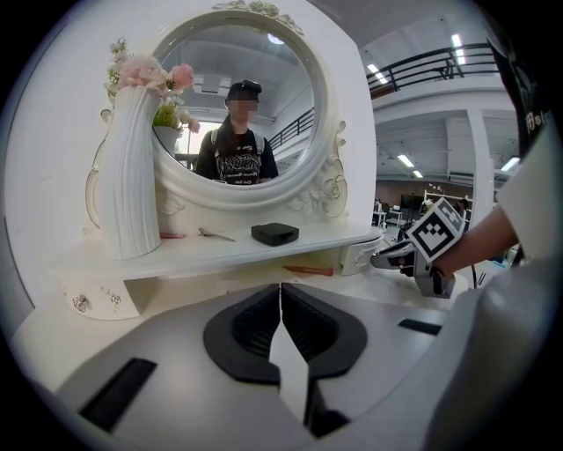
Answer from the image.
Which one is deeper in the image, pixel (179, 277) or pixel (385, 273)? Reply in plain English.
Checking pixel (385, 273) against pixel (179, 277), the farther from the camera turns out to be pixel (385, 273).
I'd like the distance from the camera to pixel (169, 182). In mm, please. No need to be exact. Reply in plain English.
Pixel (169, 182) lies at roughly 184 mm from the camera.
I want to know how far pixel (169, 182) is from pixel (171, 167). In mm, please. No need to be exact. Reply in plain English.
The real-world distance between pixel (169, 182) and pixel (171, 167) is approximately 26 mm.
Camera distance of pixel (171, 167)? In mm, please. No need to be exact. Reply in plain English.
From where the picture was taken, pixel (171, 167) is about 181 mm away.
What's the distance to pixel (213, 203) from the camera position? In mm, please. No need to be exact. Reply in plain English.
From the lens, pixel (213, 203) is about 229 mm away.
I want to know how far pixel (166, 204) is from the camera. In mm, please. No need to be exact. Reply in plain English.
Pixel (166, 204) lies at roughly 199 mm from the camera.
